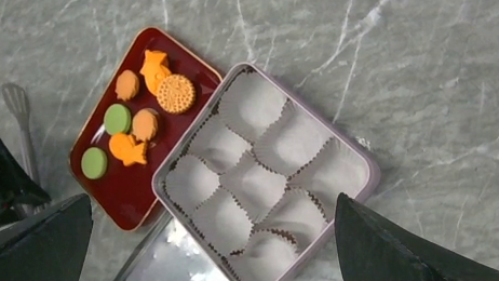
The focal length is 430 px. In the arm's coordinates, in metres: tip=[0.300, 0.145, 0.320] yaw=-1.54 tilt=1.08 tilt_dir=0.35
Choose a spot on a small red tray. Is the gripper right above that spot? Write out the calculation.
Small red tray: at (122, 190)
Going straight down, the gripper lands at: (383, 203)
Error right in the image ≈ -0.335 m
Error up in the image ≈ 0.018 m
Image right, in the arm's axes = (cos(yaw), sin(yaw)) = (cos(-1.54), sin(-1.54)) = (0.031, -1.000)
Image up, in the arm's axes = (-sin(yaw), cos(yaw)) = (1.000, 0.031)
Move = error right × image right + error up × image up = -0.335 × (0.031, -1.000) + 0.018 × (1.000, 0.031) = (0.008, 0.336) m
Target = tip + move = (0.300, 0.145) + (0.008, 0.336) = (0.308, 0.481) m
Distance to move = √(0.008² + 0.336²) = 0.336 m
Lined up (within 0.02 m)? 0.336 ≥ 0.02, so no
